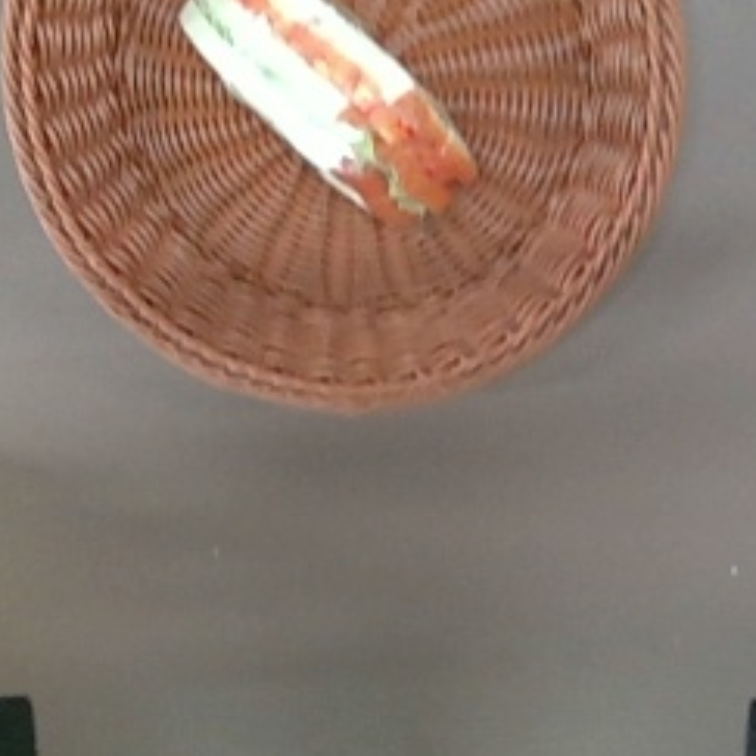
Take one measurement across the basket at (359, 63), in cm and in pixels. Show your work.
True size ~ 28.9 cm
Edges: (4, 63), (682, 63)
Apparent size = 682 - 4 = 678 px
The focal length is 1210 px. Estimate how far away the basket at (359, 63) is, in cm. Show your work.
Distance from the camera = focal length * true size / apparent size = 1210 * 28.9 / 678 = 51.6 cm
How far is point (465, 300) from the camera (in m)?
0.58
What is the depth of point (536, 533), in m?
0.64
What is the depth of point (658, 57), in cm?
51.2
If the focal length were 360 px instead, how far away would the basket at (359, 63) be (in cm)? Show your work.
Distance from the camera = focal length * true size / apparent size = 360 * 28.9 / 678 = 15.3 cm
